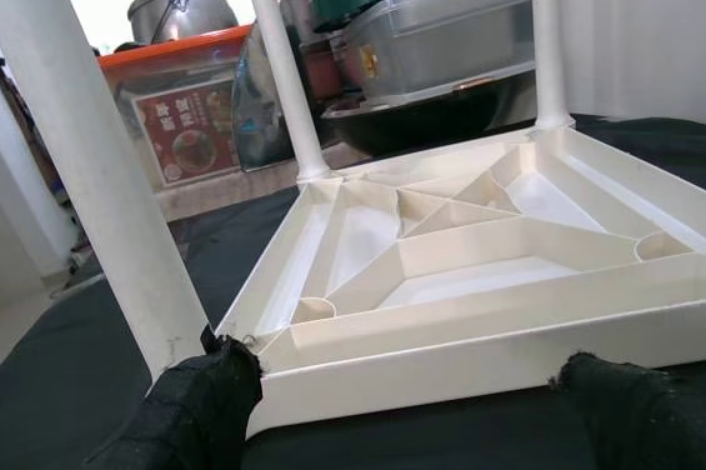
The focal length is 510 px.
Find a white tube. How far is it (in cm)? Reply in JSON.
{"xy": [36, 29], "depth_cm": 16.3}
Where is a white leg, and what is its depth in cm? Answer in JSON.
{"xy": [550, 88], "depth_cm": 61.7}
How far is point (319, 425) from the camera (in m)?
0.25
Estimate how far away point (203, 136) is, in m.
1.04
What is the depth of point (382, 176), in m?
0.62
